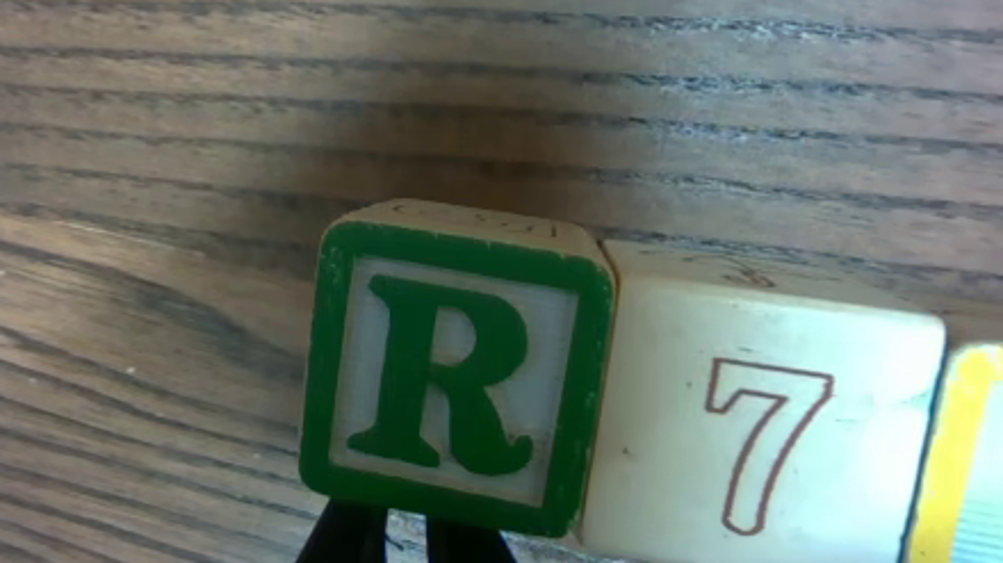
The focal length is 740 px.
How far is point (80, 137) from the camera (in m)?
0.111
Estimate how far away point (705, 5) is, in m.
0.096
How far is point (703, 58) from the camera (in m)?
0.097
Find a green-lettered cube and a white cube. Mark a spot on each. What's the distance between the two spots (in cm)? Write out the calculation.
Green-lettered cube: at (466, 292), depth ≈ 7.4 cm
White cube: at (773, 361), depth ≈ 7.1 cm
Difference in the image plane ≈ 3.0 cm
Depth difference = 7.4 - 7.1 = 0.3 cm
Total distance = √(difference in the image plane² + depth difference²) = √(3.0² + 0.3²) = 3.0 cm
